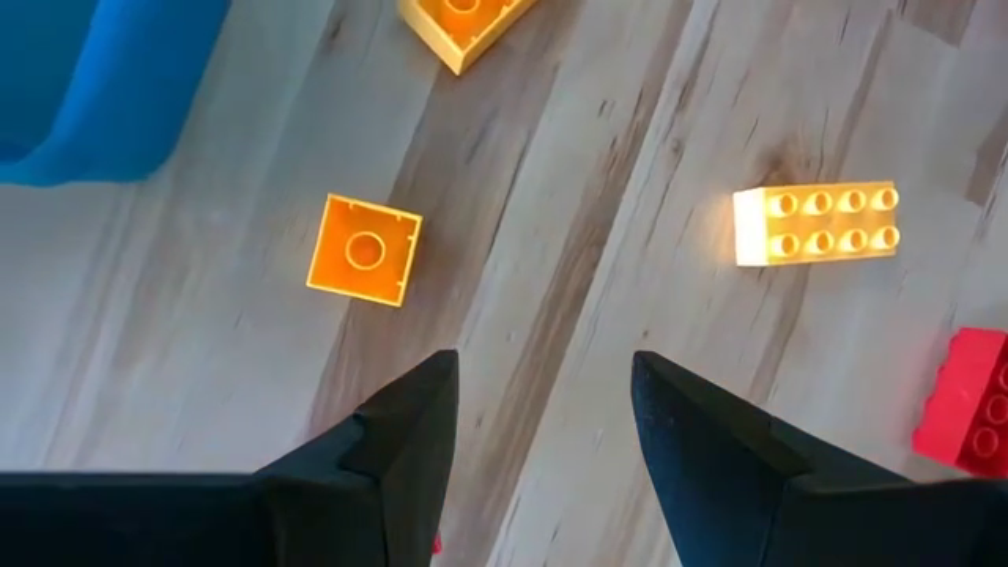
10 mm wide hole, the small orange square brick @ (363, 249) pass or not

no

70 mm wide hole, the yellow eight-stud brick @ (816, 224) pass or not

yes

how far between the small orange square brick @ (363, 249) and the yellow eight-stud brick @ (816, 224)
Use mm.

approx. 181 mm

Is it the small orange square brick @ (363, 249) or the red brick @ (969, 400) that's farther from the camera?

the red brick

How long is the yellow eight-stud brick @ (816, 224) at its longest point? Use mm.

approx. 66 mm

